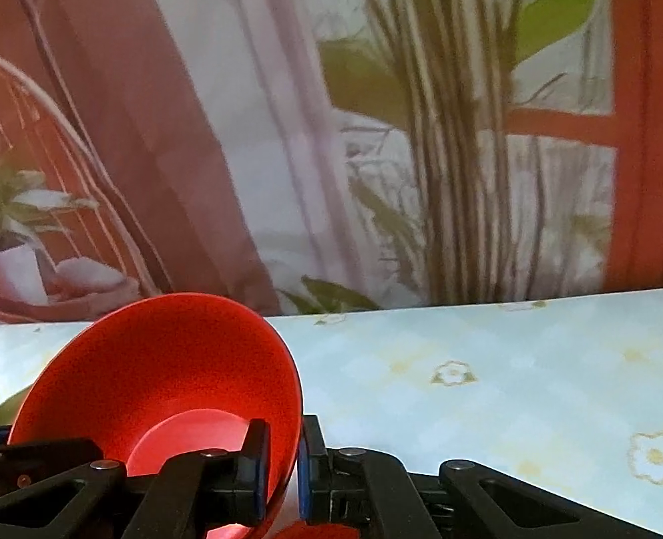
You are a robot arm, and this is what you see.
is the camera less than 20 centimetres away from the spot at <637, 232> Nope.
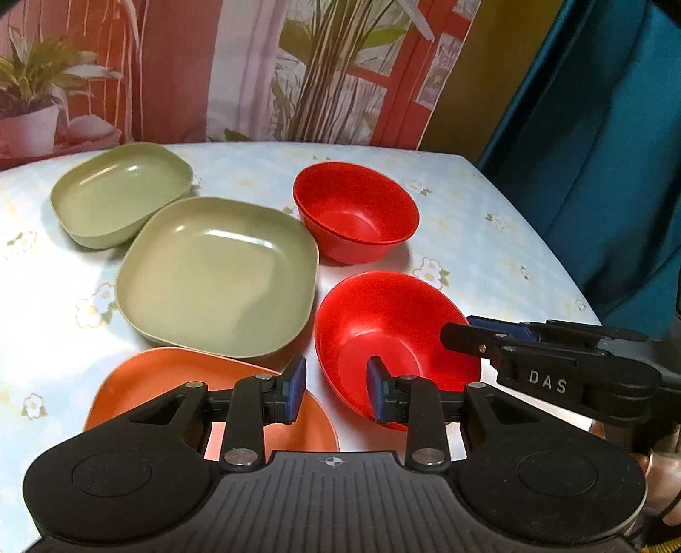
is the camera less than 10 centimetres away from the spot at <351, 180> Nope.
